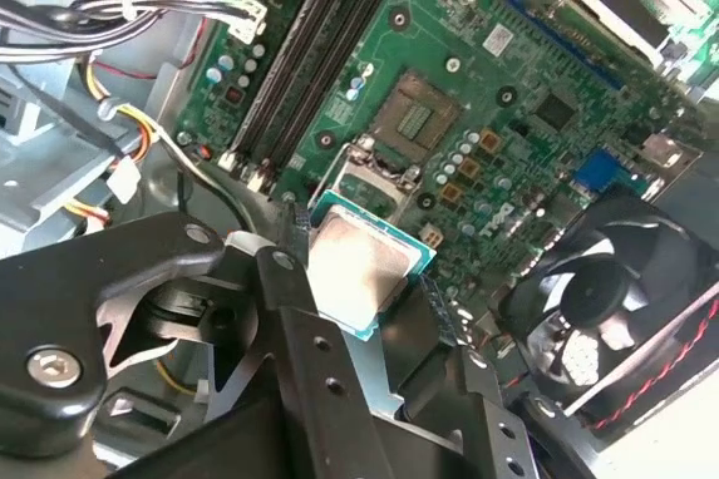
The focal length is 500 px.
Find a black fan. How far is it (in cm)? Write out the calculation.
Position in the image: (600, 311)
Opposite edges: (529, 366), (673, 222)
Span in pixels = sqrt((673 - 529)^2 + (366 - 222)^2) = 204 px
Real span: about 9.2 cm
Depth = focal length * real span / span in pixels = 500 * 9.2 / 204 = 22.5 cm
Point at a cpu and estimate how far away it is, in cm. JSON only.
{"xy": [354, 266], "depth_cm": 14.9}
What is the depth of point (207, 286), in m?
0.106
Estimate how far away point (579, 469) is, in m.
0.103
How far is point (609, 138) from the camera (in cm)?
29.2
